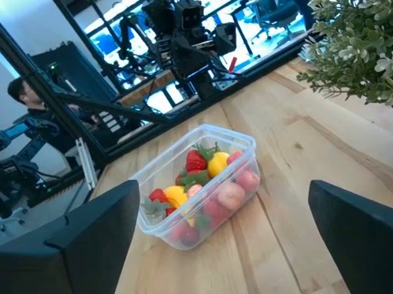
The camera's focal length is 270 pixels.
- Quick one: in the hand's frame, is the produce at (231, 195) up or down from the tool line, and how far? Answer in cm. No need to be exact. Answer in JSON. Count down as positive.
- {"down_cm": 11}
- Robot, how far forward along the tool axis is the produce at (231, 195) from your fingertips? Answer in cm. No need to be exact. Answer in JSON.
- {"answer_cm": 18}
